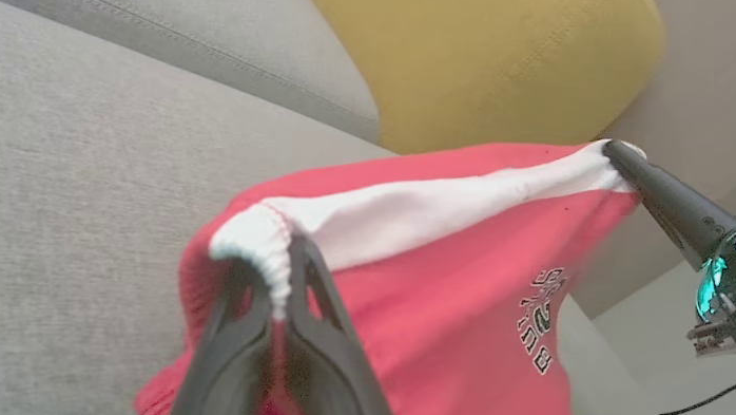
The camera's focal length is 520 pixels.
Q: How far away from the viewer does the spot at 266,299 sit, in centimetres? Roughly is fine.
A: The depth is 8 cm.
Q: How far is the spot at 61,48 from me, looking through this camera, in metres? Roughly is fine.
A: The spot at 61,48 sits about 0.24 m away.
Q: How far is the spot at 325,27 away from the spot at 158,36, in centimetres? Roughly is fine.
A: ~38 cm
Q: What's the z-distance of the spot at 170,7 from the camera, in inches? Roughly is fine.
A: Close to 18 in.
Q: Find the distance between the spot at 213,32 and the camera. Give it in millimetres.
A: Approximately 495 mm.
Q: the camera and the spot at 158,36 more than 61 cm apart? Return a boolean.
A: false
